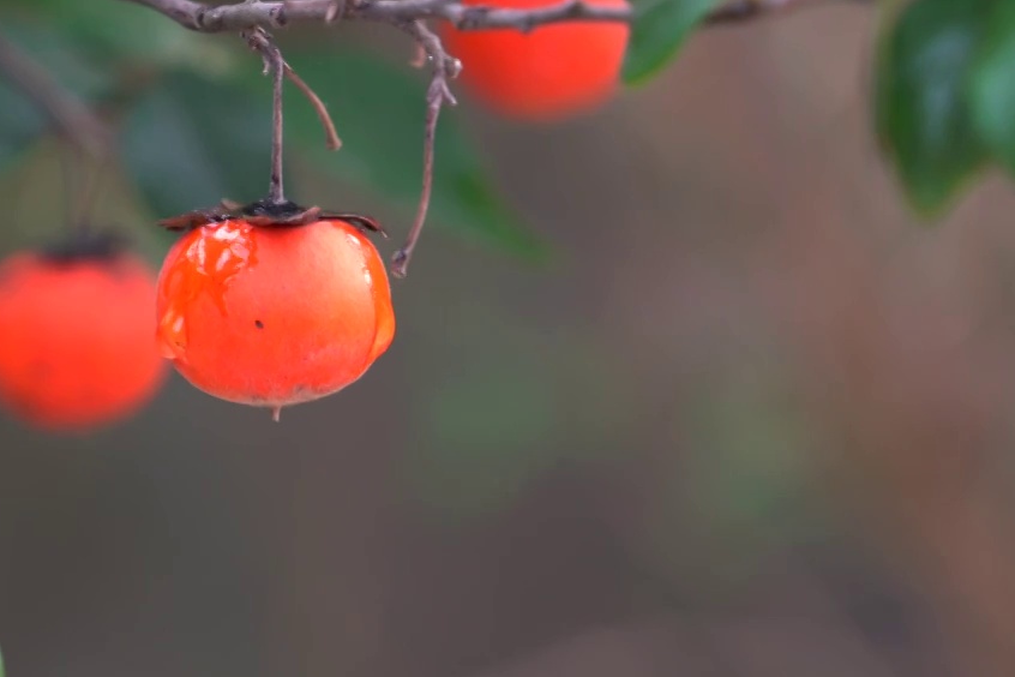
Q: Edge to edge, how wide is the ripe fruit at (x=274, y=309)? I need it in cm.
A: 2.1 centimeters.
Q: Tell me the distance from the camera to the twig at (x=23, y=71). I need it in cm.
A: 23.4 centimeters.
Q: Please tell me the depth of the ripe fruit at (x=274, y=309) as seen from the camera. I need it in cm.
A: 15.3 centimeters.
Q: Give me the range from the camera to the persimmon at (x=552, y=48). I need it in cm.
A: 23.0 centimeters.
